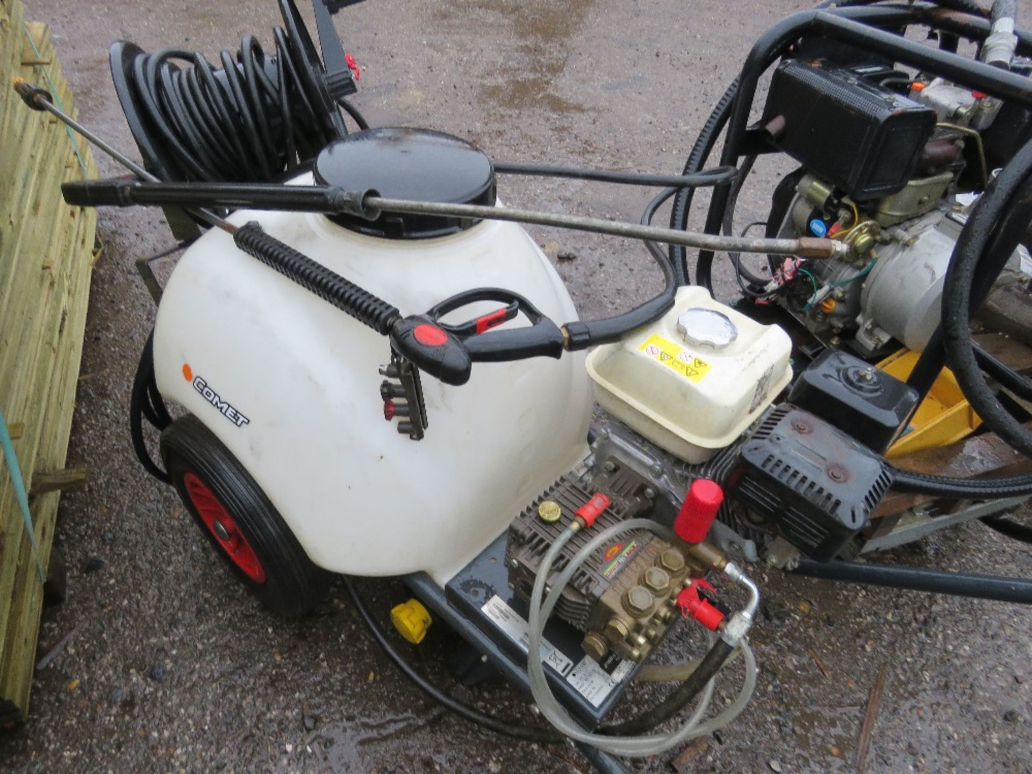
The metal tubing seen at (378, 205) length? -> 0.896m
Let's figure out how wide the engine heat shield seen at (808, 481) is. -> 0.164m
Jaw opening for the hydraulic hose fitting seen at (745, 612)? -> 0.027m
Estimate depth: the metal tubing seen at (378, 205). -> 1.107m
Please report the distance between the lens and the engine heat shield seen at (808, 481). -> 1.121m
